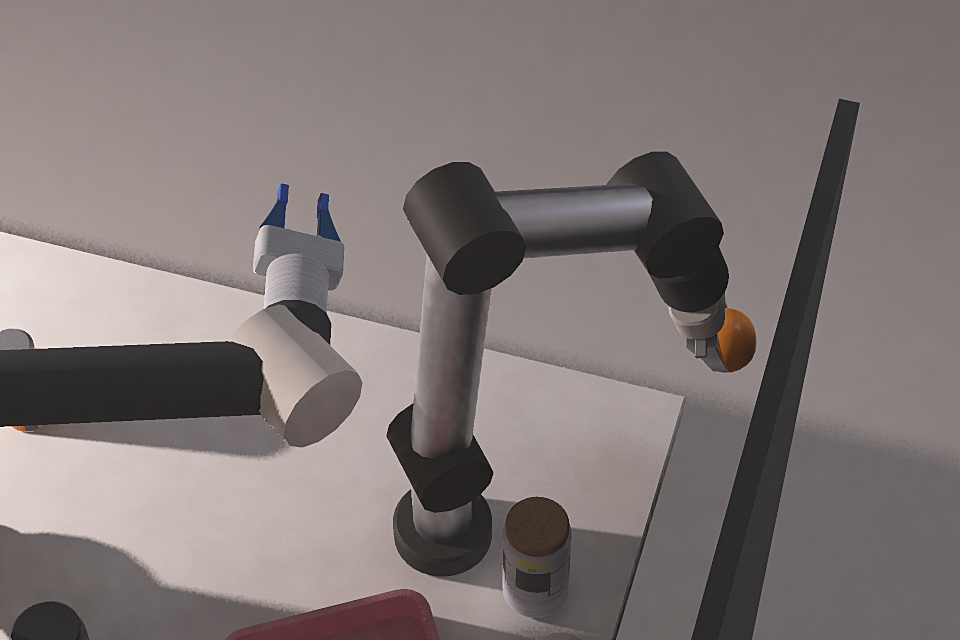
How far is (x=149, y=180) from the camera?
376.7 centimetres

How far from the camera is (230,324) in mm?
2461

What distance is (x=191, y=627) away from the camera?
2221 mm

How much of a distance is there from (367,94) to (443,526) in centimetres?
180.2

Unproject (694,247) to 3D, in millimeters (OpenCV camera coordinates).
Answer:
(200, -68, 1949)

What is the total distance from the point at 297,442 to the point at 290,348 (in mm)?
97

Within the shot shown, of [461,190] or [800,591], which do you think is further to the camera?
[800,591]

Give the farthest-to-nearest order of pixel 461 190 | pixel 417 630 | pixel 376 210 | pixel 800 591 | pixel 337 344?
pixel 376 210
pixel 800 591
pixel 337 344
pixel 417 630
pixel 461 190

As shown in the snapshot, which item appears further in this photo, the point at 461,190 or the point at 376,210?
the point at 376,210

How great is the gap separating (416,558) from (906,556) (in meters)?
1.29

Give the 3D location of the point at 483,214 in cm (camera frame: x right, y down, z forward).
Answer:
(0.3, -9.3, 184.1)

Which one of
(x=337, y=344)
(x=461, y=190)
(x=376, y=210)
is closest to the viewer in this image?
(x=461, y=190)

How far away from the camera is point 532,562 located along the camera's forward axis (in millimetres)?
2126

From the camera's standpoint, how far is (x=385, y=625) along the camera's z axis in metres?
2.22

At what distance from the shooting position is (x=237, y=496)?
7.608 feet

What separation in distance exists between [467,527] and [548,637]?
165 mm

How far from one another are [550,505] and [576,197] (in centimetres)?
38.5

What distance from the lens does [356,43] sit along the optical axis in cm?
396.8

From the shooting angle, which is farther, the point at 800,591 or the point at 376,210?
the point at 376,210

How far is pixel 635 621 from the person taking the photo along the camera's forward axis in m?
3.22

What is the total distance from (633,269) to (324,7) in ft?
2.82

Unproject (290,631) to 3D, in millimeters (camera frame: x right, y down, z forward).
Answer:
(-198, 326, 2184)

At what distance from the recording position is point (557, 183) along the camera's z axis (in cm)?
375.5
